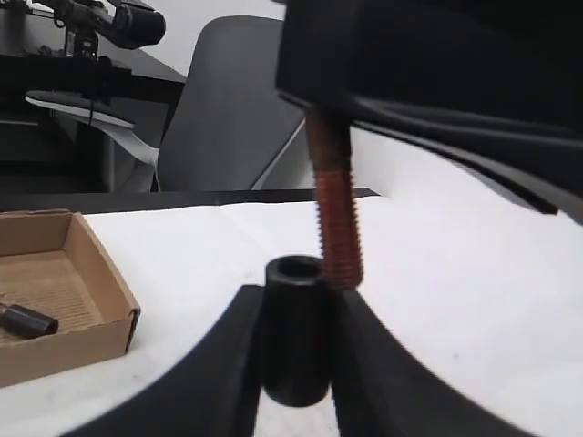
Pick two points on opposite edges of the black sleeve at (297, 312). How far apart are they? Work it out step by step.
True size: about 3.6 cm
Edges: (292, 407), (300, 256)
Size in the image = sqrt((300 - 292)^2 + (407 - 256)^2) = 151 px
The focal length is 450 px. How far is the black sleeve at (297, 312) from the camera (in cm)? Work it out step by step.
Distance = focal length * true size / size in the image = 450 * 3.6 / 151 = 10.7 cm
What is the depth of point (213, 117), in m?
1.09
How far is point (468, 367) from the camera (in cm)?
44.4
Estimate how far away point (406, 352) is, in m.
0.09
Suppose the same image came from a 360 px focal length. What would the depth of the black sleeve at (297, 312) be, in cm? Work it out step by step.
Distance = focal length * true size / size in the image = 360 * 3.6 / 151 = 8.6 cm
